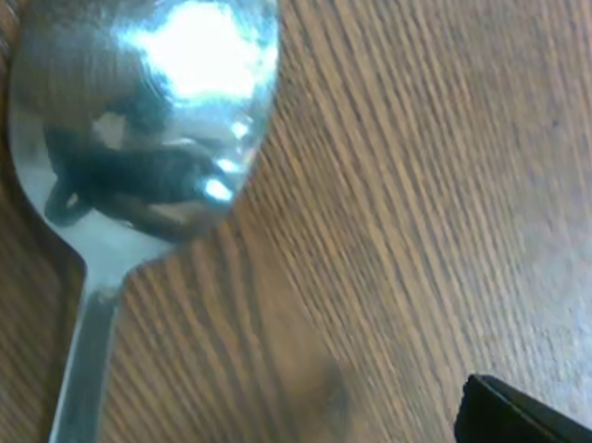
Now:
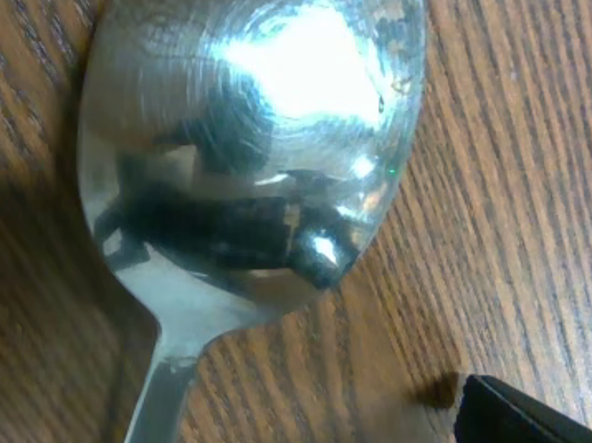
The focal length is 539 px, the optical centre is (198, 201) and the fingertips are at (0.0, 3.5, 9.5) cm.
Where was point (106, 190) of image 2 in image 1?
[38, 154]
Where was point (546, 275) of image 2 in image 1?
[409, 221]
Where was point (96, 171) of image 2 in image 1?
[30, 140]
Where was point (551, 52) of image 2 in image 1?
[394, 35]
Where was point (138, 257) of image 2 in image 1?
[66, 209]
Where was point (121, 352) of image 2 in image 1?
[64, 294]
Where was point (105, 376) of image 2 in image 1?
[52, 313]
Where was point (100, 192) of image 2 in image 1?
[33, 159]
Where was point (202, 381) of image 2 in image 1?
[133, 314]
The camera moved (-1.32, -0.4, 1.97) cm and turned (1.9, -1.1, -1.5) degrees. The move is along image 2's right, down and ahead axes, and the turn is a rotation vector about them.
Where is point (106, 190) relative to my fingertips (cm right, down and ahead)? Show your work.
Match in image 1: (38, 154)
Lens distortion: small
With the camera's turn undone = (38, 154) rotated by (-1.9, 1.1, 1.5) degrees = (51, 168)
Parallax in x = 51 - 106 = -55 px
Pixels from centre = 51 - 198 = -147 px
Depth = (focal length · move right - pixels from centre · move ahead) / parallax = (539 · (-1.32) - (-147) · 1.97) / (-55) = (-711.48 - (-289.59)) / (-55) = -421.89 / (-55) = 7.7 cm
Right of the camera = (x - centre x) · depth / focal length = (106 - 198) · 7.7 / 539 = -1.3 cm
Down from the camera = (y - centre y) · depth / focal length = (190 - 201) · 7.7 / 539 = -0.2 cm
From the fingertips = (right, down, depth) - fingertips = (-1.3, -0.2, 7.7) - (0.0, 3.5, 9.5) = (-1.3, -3.7, -1.8) cm
Is that point where the fingertips would close? no
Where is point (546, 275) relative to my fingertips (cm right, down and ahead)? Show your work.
Match in image 1: (409, 221)
Lens distortion: small
With the camera's turn undone = (409, 221) rotated by (-1.9, 1.1, 1.5) degrees = (421, 245)
Parallax in x = 421 - 546 = -125 px
Pixels from centre = 421 - 198 = 223 px
Depth = (focal length · move right - pixels from centre · move ahead) / parallax = (539 · (-1.32) - 223 · 1.97) / (-125) = (-711.48 - 439.31) / (-125) = -1150.79 / (-125) = 9.2 cm
Right of the camera = (x - centre x) · depth / focal length = (546 - 198) · 9.2 / 539 = 5.9 cm
Down from the camera = (y - centre y) · depth / focal length = (275 - 201) · 9.2 / 539 = 1.3 cm
From the fingertips = (right, down, depth) - fingertips = (5.9, 1.3, 9.2) - (0.0, 3.5, 9.5) = (5.9, -2.2, -0.3) cm
Is that point where the fingertips would close? no
